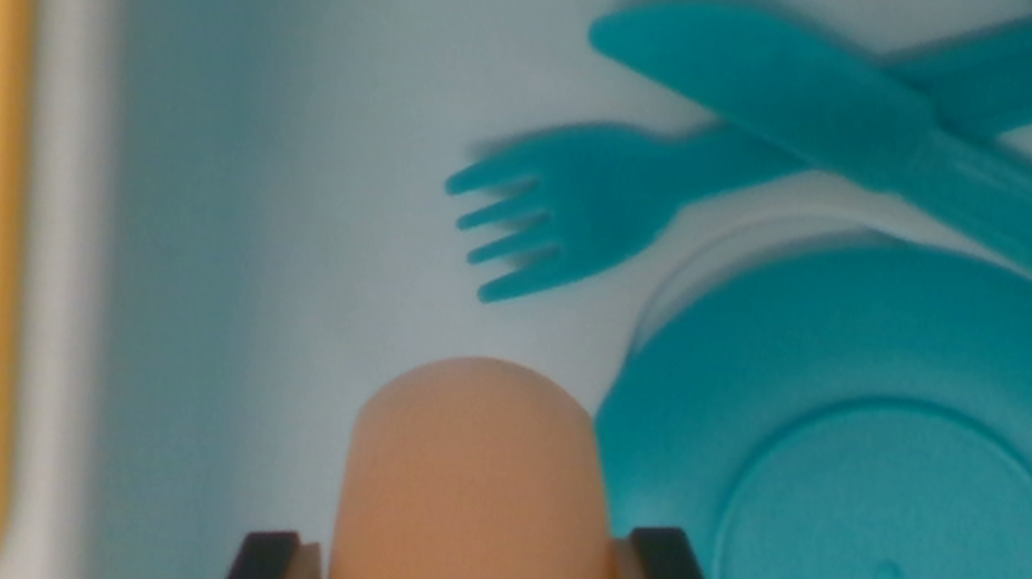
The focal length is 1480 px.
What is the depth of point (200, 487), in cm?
23.2
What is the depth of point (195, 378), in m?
0.224
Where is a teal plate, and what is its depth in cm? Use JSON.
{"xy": [892, 453], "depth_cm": 22.9}
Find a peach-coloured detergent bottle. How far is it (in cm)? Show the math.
Pixel: (478, 502)
Edges: (339, 502), (604, 502)
Span in pixels = 604 - 339 = 265 px
Actual span ≈ 2.9 cm
Depth = focal length · actual span / span in pixels = 1480 · 2.9 / 265 = 16.2 cm
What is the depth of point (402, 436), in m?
0.165
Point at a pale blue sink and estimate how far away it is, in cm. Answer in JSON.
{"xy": [290, 113], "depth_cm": 23.7}
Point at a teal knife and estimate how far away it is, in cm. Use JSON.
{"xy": [899, 149], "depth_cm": 23.1}
